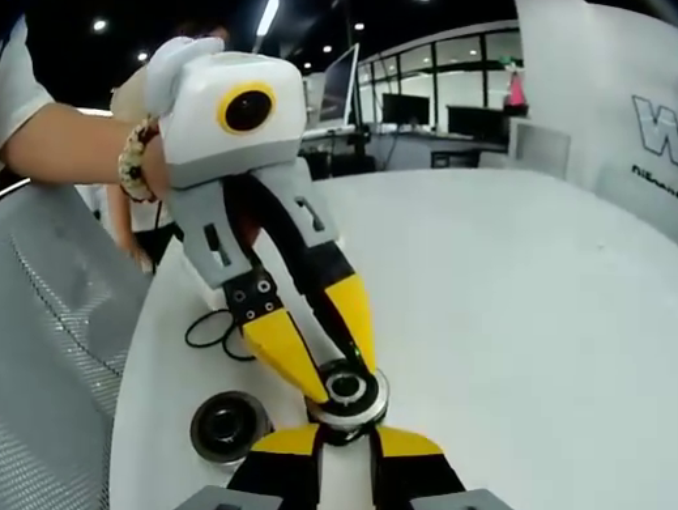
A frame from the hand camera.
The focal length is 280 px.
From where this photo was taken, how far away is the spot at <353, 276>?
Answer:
roughly 13.6cm
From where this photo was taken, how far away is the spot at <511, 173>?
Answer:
roughly 75.2cm
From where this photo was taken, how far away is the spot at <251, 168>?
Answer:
roughly 13.6cm
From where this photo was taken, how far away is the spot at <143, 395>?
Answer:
roughly 13.5cm
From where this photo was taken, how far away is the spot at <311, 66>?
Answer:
roughly 419.9cm
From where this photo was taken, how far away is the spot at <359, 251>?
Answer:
roughly 28.9cm
